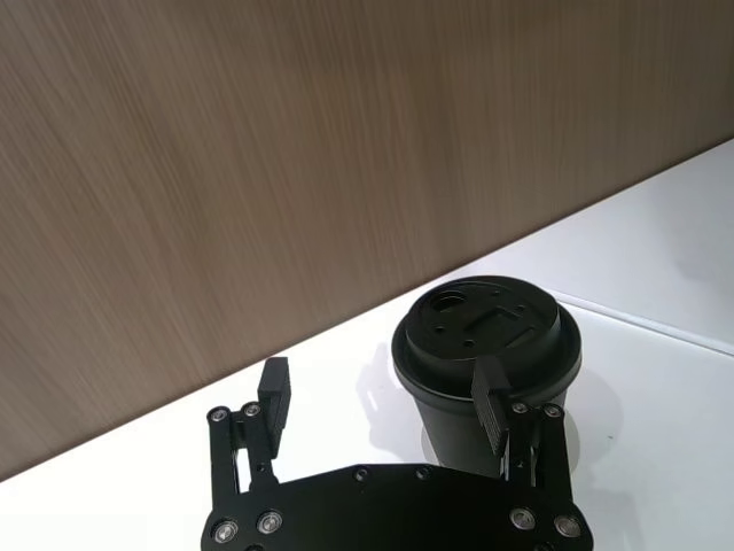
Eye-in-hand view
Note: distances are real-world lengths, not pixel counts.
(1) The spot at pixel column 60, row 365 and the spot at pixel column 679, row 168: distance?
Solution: 68.7 cm
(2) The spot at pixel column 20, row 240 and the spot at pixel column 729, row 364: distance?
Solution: 46.7 cm
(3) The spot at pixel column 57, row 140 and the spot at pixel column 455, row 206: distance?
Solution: 32.0 cm
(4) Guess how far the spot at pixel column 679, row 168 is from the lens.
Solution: 55.7 cm
